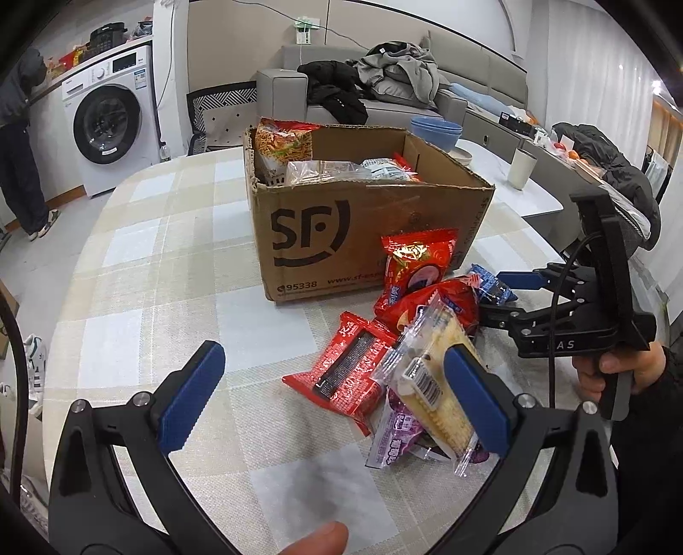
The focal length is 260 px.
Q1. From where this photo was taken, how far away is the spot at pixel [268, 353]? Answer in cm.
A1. The depth is 25.5 centimetres.

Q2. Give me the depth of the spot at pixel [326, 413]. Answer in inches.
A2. I'd estimate 8.5 inches.

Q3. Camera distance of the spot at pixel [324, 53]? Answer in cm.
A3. It's 208.2 centimetres away.

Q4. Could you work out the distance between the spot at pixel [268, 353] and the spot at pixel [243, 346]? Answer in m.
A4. They're about 0.029 metres apart.

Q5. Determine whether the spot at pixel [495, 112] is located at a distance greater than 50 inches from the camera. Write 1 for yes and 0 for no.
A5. 1

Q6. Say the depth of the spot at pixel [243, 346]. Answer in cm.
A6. It's about 25.8 centimetres away.

